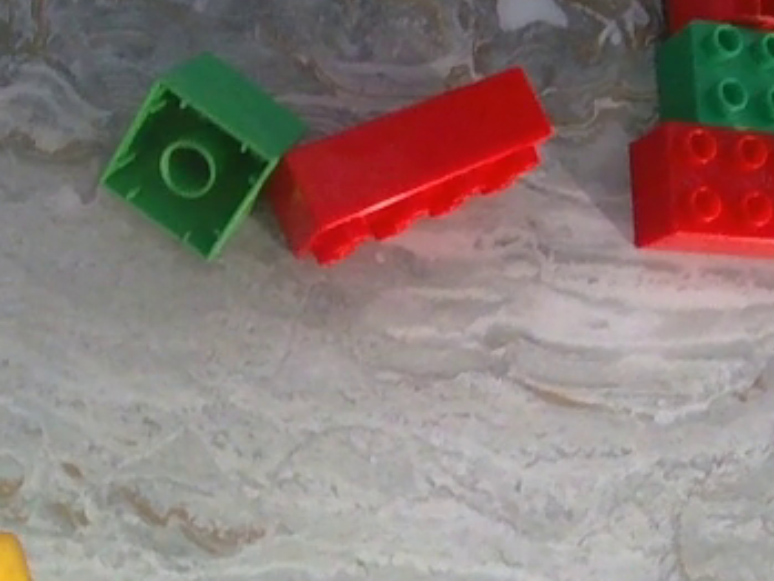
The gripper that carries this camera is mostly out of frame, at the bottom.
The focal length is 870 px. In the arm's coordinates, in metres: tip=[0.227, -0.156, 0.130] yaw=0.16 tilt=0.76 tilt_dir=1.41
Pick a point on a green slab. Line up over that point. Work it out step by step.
Green slab: at (772, 85)
Going straight down, the gripper lands at: (261, 530)
Offset right in the image ≈ 0.137 m
Offset up in the image ≈ 0.121 m
Image right, in the arm's axes = (cos(yaw), sin(yaw)) = (cos(0.16), sin(0.16)) = (0.987, 0.159)
Image up, in the arm's axes = (-sin(yaw), cos(yaw)) = (-0.159, 0.987)
Move = offset right × image right + offset up × image up = 0.137 × (0.987, 0.159) + 0.121 × (-0.159, 0.987) = (0.116, 0.141) m
Target = tip + move = (0.227, -0.156) + (0.116, 0.141) = (0.343, -0.015) m
Length of the move = √(0.116² + 0.141²) = 0.183 m
Lined up to begin with (within 0.02 m)? 0.183 ≥ 0.02, so no
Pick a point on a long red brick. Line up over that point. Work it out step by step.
Long red brick: at (411, 162)
Going straight down, the gripper lands at: (261, 530)
Offset right in the image ≈ 0.026 m
Offset up in the image ≈ 0.082 m
Image right, in the arm's axes = (cos(yaw), sin(yaw)) = (cos(0.16), sin(0.16)) = (0.987, 0.159)
Image up, in the arm's axes = (-sin(yaw), cos(yaw)) = (-0.159, 0.987)
Move = offset right × image right + offset up × image up = 0.026 × (0.987, 0.159) + 0.082 × (-0.159, 0.987) = (0.013, 0.085) m
Target = tip + move = (0.227, -0.156) + (0.013, 0.085) = (0.240, -0.071) m
Length of the move = √(0.013² + 0.085²) = 0.086 m
Lined up to begin with (within 0.02 m)? 0.086 ≥ 0.02, so no
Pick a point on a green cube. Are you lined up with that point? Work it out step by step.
Green cube: at (200, 151)
Going straight down, the gripper lands at: (261, 530)
Offset right in the image ≈ -0.020 m
Offset up in the image ≈ 0.082 m
Image right, in the arm's axes = (cos(yaw), sin(yaw)) = (cos(0.16), sin(0.16)) = (0.987, 0.159)
Image up, in the arm's axes = (-sin(yaw), cos(yaw)) = (-0.159, 0.987)
Move = offset right × image right + offset up × image up = -0.020 × (0.987, 0.159) + 0.082 × (-0.159, 0.987) = (-0.033, 0.078) m
Target = tip + move = (0.227, -0.156) + (-0.033, 0.078) = (0.194, -0.078) m
Length of the move = √((-0.033)² + 0.078²) = 0.085 m
Lined up (within 0.02 m)? 0.085 ≥ 0.02, so no
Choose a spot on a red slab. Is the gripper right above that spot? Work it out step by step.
Red slab: at (750, 185)
Going straight down, the gripper lands at: (261, 530)
Offset right in the image ≈ 0.126 m
Offset up in the image ≈ 0.090 m
Image right, in the arm's axes = (cos(yaw), sin(yaw)) = (cos(0.16), sin(0.16)) = (0.987, 0.159)
Image up, in the arm's axes = (-sin(yaw), cos(yaw)) = (-0.159, 0.987)
Move = offset right × image right + offset up × image up = 0.126 × (0.987, 0.159) + 0.090 × (-0.159, 0.987) = (0.110, 0.109) m
Target = tip + move = (0.227, -0.156) + (0.110, 0.109) = (0.337, -0.047) m
Length of the move = √(0.110² + 0.109²) = 0.155 m
Lined up (within 0.02 m)? 0.155 ≥ 0.02, so no
